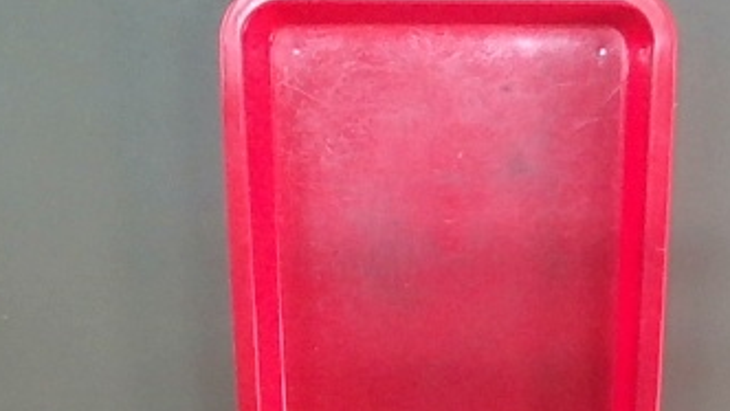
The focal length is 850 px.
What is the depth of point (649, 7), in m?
0.484
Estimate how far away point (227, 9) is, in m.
0.515
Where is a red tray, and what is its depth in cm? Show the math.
Position in the image: (449, 146)
Opposite edges: (231, 247), (665, 247)
Size in the image = 665 − 231 = 434 px
Physical size ≈ 26.0 cm
Depth = focal length × physical size ÷ size in the image = 850 × 26.0 ÷ 434 = 50.9 cm
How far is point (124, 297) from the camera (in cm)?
55.1
